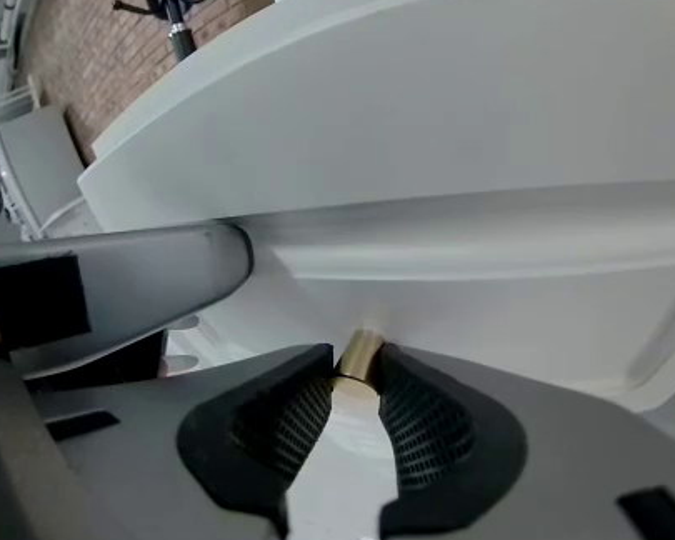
What's the camera's distance to the small brass knob near x=362, y=352? Roughly is fine. -> 108 millimeters.
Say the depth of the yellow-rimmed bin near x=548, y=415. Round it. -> I don't see any yellow-rimmed bin in this image.
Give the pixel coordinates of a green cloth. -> This image doesn't seem to have a green cloth in it.
What depth does the camera see the surface at x=174, y=277 at? Roughly is fine. -> 68 millimeters.
Which is the more faraway one, the surface at x=144, y=67 or the surface at x=154, y=279? -> The surface at x=144, y=67.
